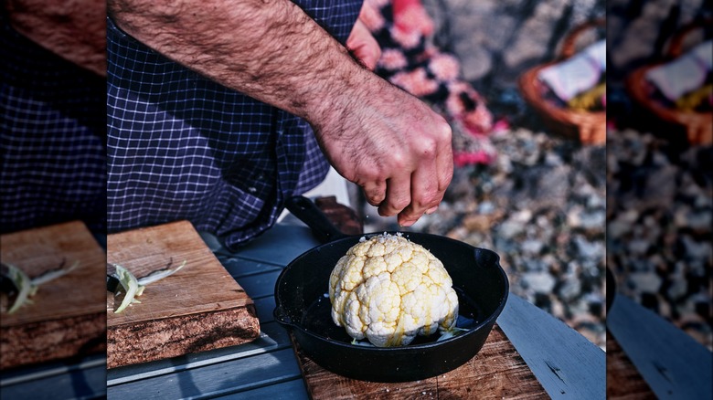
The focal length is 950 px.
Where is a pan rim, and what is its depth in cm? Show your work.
Pixel: (396, 348)
Opposite edges: (275, 299), (507, 297)
Span in pixels = √((507 - 275)² + (299 - 297)²) = 232 px
Actual span ≈ 24.6 cm
Distance from the camera = focal length · actual span / span in pixels = 950 · 24.6 / 232 = 100.7 cm
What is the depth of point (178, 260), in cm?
123.9
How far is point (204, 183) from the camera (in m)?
1.392
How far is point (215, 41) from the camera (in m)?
1.044
